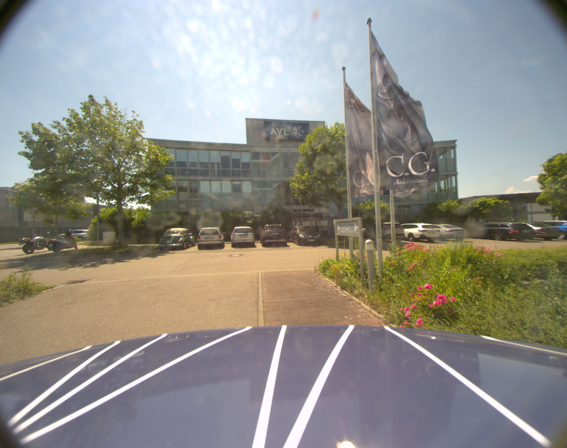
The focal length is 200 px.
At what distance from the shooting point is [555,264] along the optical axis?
20.5 feet

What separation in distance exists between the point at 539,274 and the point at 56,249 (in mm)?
23174

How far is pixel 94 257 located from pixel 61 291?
728 centimetres

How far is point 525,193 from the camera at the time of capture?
32.8 meters

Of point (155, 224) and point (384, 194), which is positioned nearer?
point (384, 194)

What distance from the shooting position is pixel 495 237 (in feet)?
54.0

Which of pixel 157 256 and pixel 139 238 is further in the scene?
pixel 139 238

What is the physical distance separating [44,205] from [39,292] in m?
19.9

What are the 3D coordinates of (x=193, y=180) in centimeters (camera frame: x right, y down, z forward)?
(-1032, -517, 2255)

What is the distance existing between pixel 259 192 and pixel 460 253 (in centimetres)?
2233

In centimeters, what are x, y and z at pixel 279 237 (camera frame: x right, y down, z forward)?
(-36, 85, 1435)

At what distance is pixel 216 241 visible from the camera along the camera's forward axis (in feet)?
44.1

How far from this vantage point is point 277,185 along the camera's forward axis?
81.7 feet

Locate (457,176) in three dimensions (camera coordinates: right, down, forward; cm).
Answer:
(2215, -638, 2553)

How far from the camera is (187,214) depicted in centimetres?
2364

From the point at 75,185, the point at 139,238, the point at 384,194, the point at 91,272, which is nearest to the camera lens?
the point at 384,194

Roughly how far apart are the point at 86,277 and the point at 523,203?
55198 mm

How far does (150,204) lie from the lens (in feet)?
53.0

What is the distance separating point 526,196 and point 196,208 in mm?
51005

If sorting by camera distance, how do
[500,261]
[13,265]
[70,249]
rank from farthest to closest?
[70,249]
[13,265]
[500,261]

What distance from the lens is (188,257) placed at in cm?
1103

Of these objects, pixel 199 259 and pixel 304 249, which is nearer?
pixel 199 259

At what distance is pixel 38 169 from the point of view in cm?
1068
